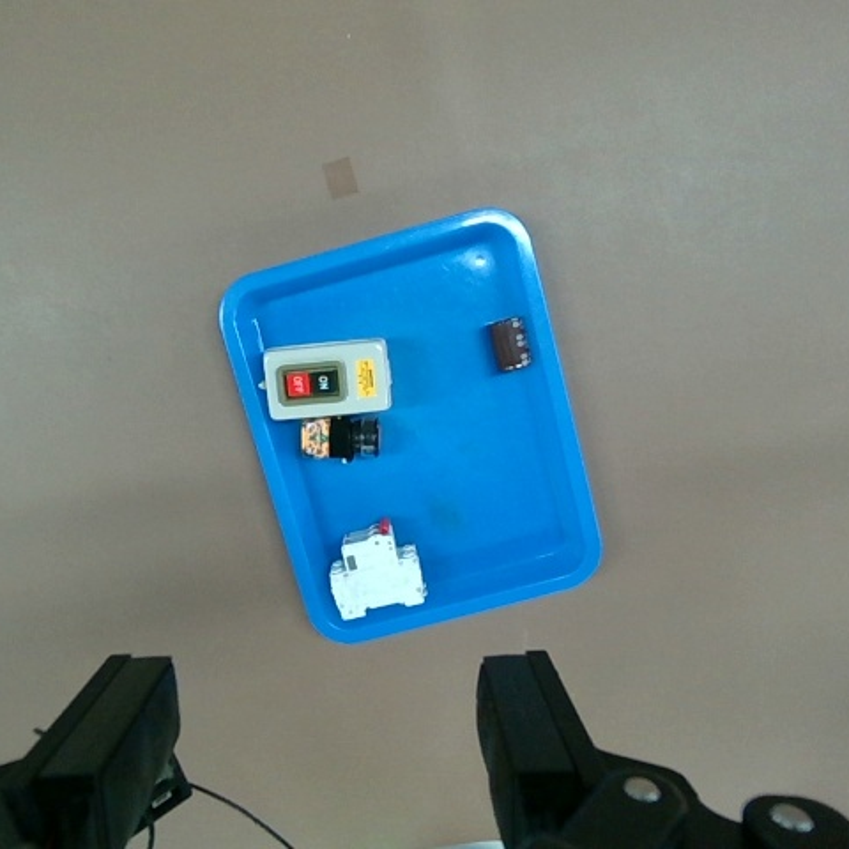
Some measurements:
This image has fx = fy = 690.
How wide should I open the fingers to get around the blue tray near column 478, row 476 in centimeters?
=> 26.1
Give the depth of the blue tray near column 478, row 476 relative to the camera. [centimeters]
=> 61.1
